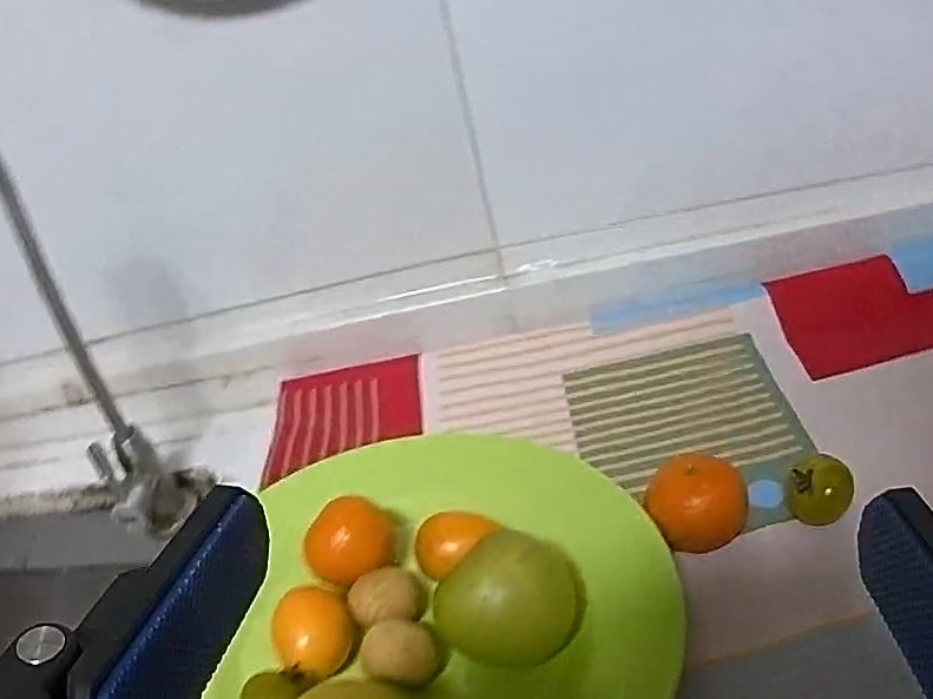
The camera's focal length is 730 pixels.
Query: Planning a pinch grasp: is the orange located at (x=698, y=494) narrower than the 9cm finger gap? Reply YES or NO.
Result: YES
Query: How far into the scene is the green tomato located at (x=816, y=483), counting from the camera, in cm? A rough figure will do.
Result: Approximately 27cm
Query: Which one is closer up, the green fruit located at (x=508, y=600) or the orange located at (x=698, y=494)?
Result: The green fruit
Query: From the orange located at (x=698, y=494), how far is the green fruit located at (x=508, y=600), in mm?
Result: Approximately 88mm
